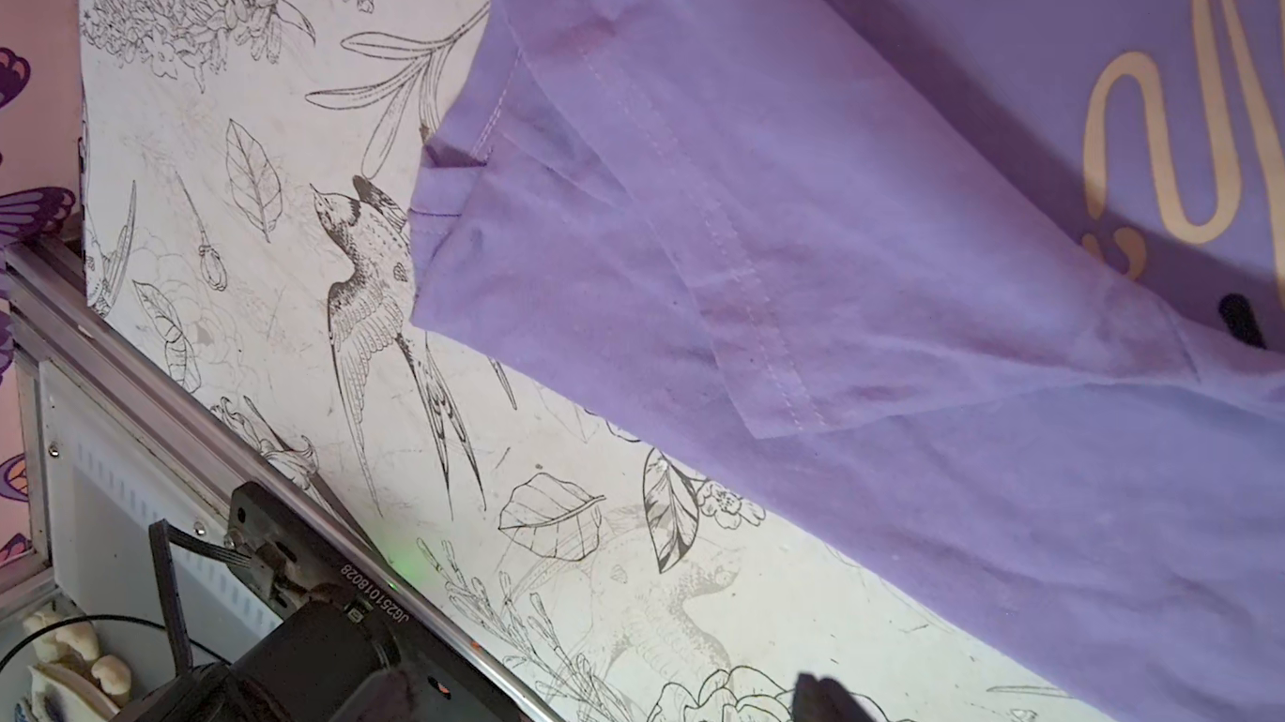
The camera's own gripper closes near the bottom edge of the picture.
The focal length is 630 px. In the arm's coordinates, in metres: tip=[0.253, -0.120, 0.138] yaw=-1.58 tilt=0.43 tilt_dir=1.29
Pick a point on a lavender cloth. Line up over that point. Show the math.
Lavender cloth: pixel (712, 227)
Where the gripper would land: (766, 383)
Offset right in the image ≈ -0.019 m
Offset up in the image ≈ 0.046 m
Image right, in the arm's axes = (cos(yaw), sin(yaw)) = (cos(-1.58), sin(-1.58)) = (-0.009, -1.000)
Image up, in the arm's axes = (-sin(yaw), cos(yaw)) = (1.000, -0.009)
Move = offset right · image right + offset up · image up = -0.019 · (-0.009, -1.000) + 0.046 · (1.000, -0.009) = (0.046, 0.019) m
Target = tip + move = (0.253, -0.120) + (0.046, 0.019) = (0.299, -0.101) m
Length of the move = √(0.046² + 0.019²) = 0.050 m
Lined up before the move (within 0.02 m)? 0.050 ≥ 0.02, so no
